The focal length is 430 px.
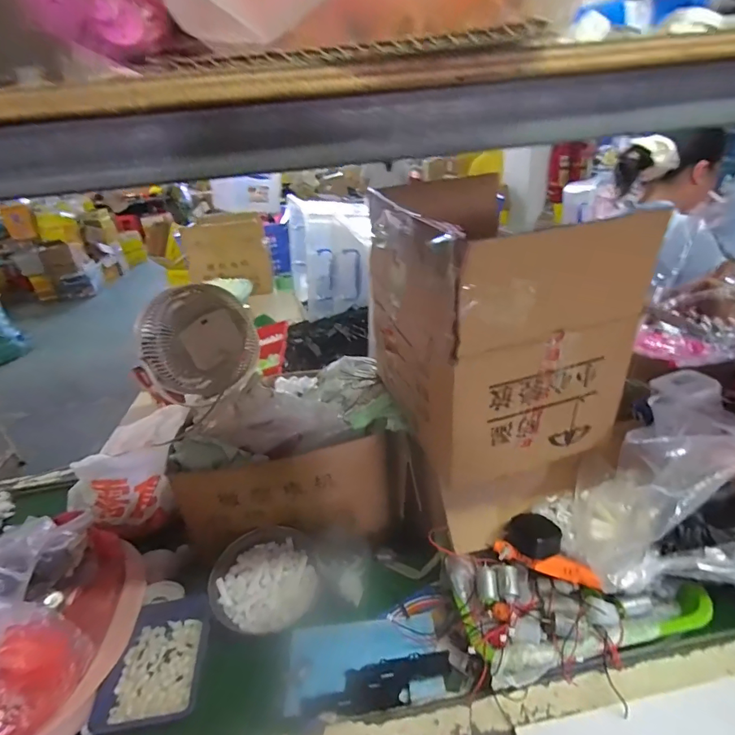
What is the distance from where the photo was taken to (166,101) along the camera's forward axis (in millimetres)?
147

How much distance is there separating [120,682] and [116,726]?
0.040m

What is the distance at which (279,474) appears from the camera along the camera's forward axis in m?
0.579

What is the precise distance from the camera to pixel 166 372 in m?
0.596

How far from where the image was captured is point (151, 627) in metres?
0.515

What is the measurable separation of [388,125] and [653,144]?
108.1 centimetres

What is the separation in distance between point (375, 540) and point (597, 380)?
0.368 metres

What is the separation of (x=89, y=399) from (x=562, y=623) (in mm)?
2170

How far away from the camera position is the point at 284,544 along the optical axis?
23.52 inches

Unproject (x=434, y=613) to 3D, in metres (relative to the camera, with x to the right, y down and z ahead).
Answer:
(0.084, 0.307, 0.535)

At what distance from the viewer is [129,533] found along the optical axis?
0.663 meters

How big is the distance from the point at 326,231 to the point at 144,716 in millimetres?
993

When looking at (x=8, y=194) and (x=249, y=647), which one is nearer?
(x=8, y=194)

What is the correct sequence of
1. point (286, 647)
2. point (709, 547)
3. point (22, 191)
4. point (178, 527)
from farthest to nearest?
point (178, 527)
point (286, 647)
point (709, 547)
point (22, 191)

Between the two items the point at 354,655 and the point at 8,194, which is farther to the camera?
the point at 354,655

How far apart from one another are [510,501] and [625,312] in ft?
0.831

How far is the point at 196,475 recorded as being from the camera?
22.47 inches

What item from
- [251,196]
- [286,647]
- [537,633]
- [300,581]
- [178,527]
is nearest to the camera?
[537,633]

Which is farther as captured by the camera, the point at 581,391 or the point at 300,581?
the point at 300,581

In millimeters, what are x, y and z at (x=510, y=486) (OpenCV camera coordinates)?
(172, 143, 515)

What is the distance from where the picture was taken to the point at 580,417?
481mm

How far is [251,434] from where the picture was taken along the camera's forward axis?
612mm

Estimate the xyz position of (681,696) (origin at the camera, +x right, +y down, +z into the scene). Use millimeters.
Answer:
(314, 330, 424)
